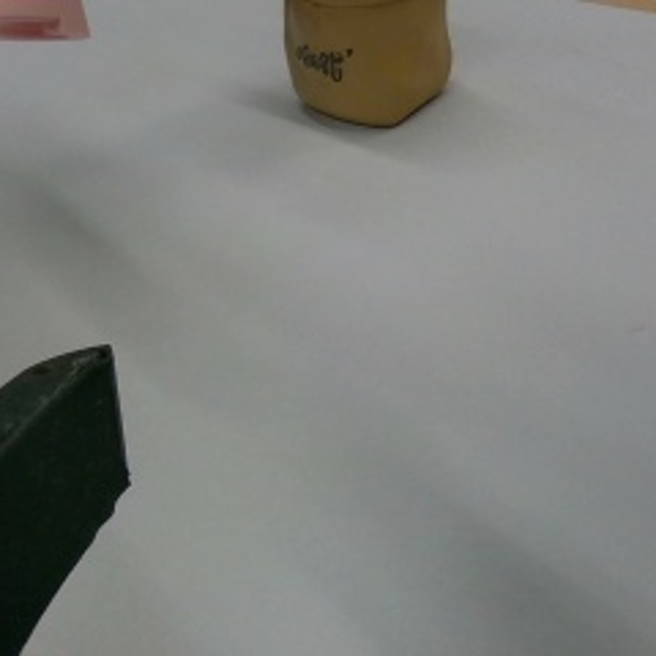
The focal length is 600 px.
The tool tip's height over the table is 6.0 centimetres.
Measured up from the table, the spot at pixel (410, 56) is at 3.2 centimetres.
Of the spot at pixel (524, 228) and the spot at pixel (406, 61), the spot at pixel (524, 228) is lower.
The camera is 14.8 centimetres above the table.
